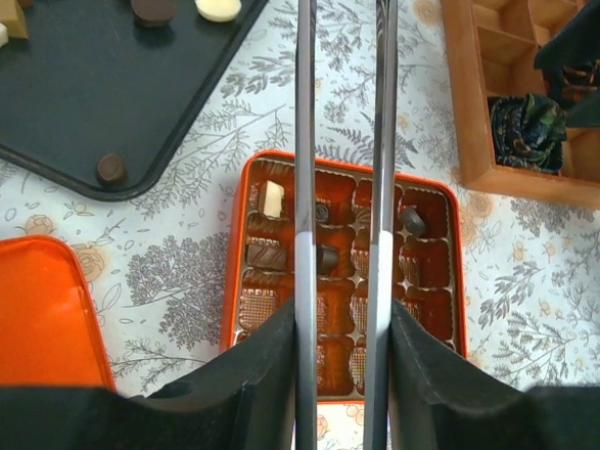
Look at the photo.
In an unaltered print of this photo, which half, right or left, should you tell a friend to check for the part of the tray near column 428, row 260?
right
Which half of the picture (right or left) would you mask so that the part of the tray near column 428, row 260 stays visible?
left
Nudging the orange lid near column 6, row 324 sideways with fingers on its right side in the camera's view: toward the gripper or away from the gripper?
away from the gripper
